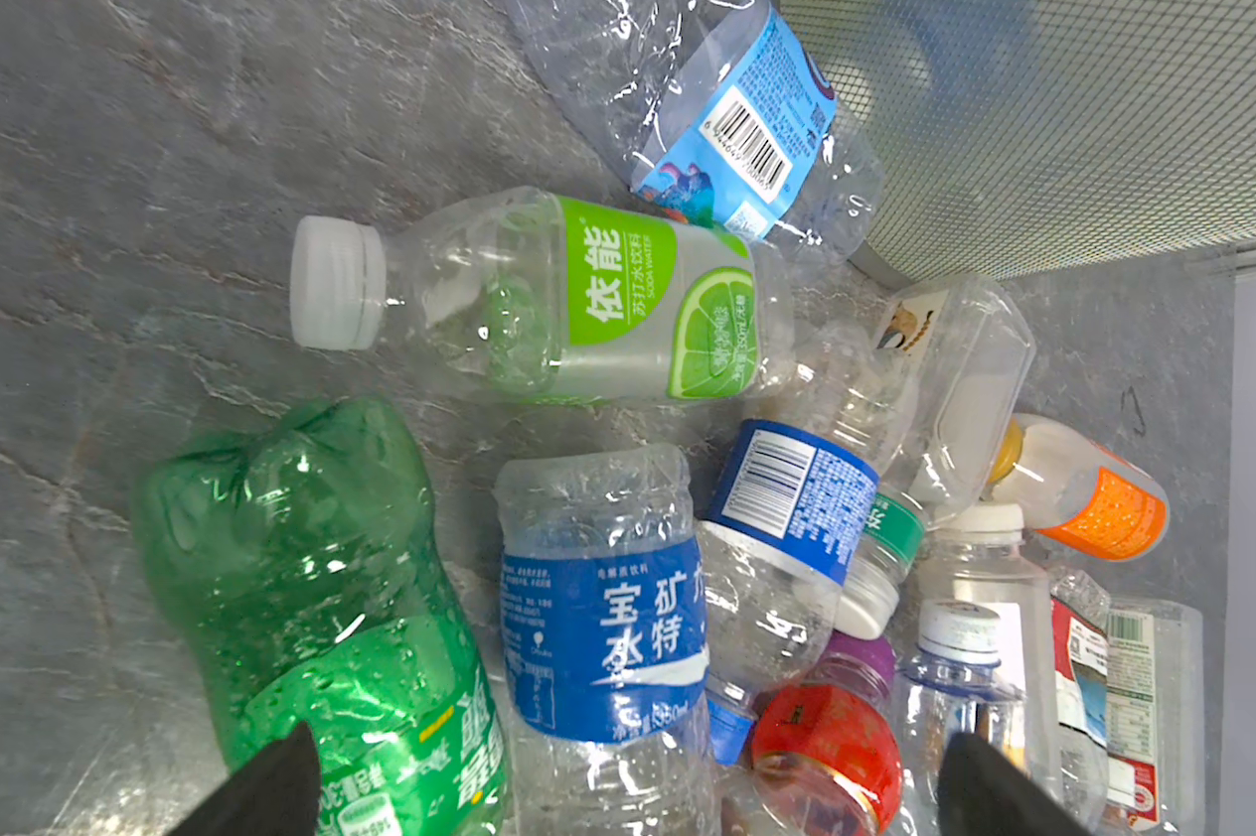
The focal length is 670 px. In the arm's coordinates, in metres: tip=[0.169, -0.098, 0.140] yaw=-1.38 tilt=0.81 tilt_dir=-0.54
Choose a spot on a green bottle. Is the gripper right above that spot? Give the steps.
Green bottle: pixel (283, 524)
Spot straight below the gripper: (415, 663)
Error right in the picture ≈ -0.030 m
Error up in the picture ≈ 0.031 m
Picture right, in the arm's axes = (cos(yaw), sin(yaw)) = (cos(-1.38), sin(-1.38)) = (0.190, -0.982)
Picture up, in the arm's axes = (-sin(yaw), cos(yaw)) = (0.982, 0.190)
Move = error right · picture right + error up · picture up = -0.030 · (0.190, -0.982) + 0.031 · (0.982, 0.190) = (0.025, 0.035) m
New position = tip + move = (0.169, -0.098) + (0.025, 0.035) = (0.194, -0.063) m
Length of the move = √(0.025² + 0.035²) = 0.043 m
Lined up (within 0.02 m)? 0.043 ≥ 0.02, so no
